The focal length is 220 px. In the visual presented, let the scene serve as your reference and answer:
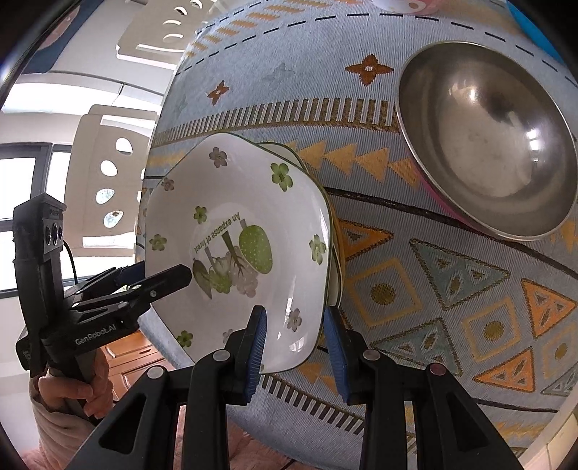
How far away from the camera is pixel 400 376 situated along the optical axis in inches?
2.38

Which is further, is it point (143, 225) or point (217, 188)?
point (143, 225)

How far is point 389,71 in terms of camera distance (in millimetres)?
113

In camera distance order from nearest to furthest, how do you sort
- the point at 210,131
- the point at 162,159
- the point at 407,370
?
the point at 407,370, the point at 210,131, the point at 162,159

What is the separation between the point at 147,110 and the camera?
1.141 ft

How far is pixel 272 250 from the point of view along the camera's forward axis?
154mm

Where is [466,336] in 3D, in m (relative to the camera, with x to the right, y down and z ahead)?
(0.110, 0.054, 0.099)

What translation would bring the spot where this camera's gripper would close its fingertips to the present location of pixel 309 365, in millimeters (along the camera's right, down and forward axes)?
(14, 54, 31)

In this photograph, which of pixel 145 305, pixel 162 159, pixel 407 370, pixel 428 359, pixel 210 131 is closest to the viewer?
pixel 407 370

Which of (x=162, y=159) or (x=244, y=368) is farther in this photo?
(x=162, y=159)

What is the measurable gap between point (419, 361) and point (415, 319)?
3.1 cm

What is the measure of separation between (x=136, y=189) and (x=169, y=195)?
365 mm

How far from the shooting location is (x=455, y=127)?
9.0 cm

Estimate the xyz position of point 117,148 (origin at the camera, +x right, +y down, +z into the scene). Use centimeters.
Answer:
(-38.8, -22.9, 35.0)

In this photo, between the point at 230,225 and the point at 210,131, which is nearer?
the point at 230,225

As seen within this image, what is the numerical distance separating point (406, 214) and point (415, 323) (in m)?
0.068

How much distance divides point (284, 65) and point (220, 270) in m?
0.202

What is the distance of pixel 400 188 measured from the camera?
122 millimetres

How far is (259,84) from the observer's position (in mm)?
176

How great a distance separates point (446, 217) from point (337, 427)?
0.184m

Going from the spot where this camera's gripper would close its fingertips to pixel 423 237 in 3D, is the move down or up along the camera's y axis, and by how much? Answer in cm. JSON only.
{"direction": "up", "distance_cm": 4.4}

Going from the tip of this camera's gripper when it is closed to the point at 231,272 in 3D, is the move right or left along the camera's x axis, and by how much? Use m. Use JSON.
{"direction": "left", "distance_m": 0.048}

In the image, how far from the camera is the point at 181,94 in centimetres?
25.7

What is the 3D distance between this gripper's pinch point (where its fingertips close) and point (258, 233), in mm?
61

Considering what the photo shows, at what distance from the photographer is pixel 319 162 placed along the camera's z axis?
5.88 inches

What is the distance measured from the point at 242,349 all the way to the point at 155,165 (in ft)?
1.104

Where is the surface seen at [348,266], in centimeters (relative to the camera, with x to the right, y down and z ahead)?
(3.8, 1.0, 14.1)
